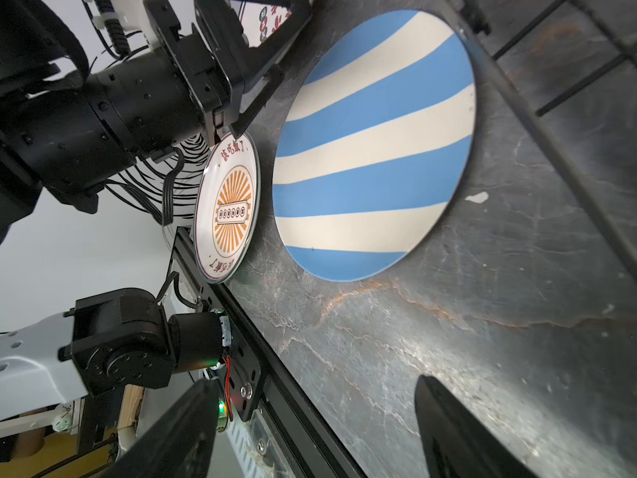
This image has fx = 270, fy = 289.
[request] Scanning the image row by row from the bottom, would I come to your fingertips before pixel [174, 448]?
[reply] No.
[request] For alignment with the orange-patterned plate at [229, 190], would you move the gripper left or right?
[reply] Left.
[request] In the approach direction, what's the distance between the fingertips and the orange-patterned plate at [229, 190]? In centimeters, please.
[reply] Around 33.0 cm.
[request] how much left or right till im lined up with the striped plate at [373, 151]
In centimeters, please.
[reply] 4.8 cm to the right.
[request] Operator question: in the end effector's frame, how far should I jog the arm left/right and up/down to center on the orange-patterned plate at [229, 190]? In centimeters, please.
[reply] 12.4 cm to the left; 3.4 cm down.
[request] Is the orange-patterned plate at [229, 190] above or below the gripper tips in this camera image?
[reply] Above.
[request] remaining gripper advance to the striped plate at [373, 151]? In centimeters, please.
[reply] Around 15.4 cm.
